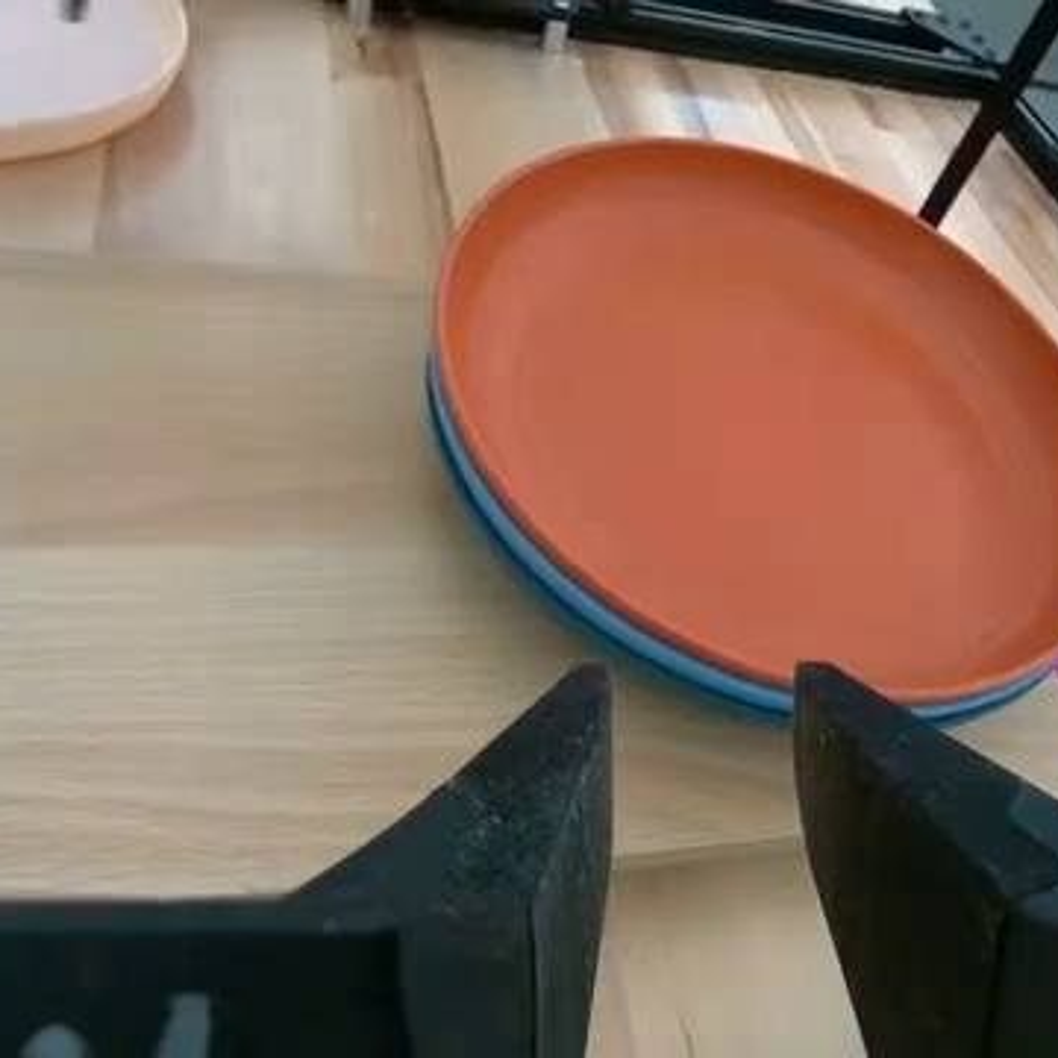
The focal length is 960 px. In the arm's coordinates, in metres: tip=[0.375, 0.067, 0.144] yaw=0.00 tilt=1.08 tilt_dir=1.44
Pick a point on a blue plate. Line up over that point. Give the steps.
Blue plate: at (574, 603)
Where the gripper would land: (546, 969)
Offset right in the picture ≈ -0.003 m
Offset up in the picture ≈ 0.070 m
Picture right, in the arm's axes = (cos(yaw), sin(yaw)) = (cos(0.00), sin(0.00)) = (1.000, 0.000)
Picture up, in the arm's axes = (-sin(yaw), cos(yaw)) = (0.000, 1.000)
Move = offset right × picture right + offset up × picture up = -0.003 × (1.000, 0.000) + 0.070 × (0.000, 1.000) = (-0.003, 0.070) m
New position = tip + move = (0.375, 0.067) + (-0.003, 0.070) = (0.372, 0.137) m
Distance to move = √((-0.003)² + 0.070²) = 0.070 m
Already lined up (within 0.02 m)? 0.070 ≥ 0.02, so no
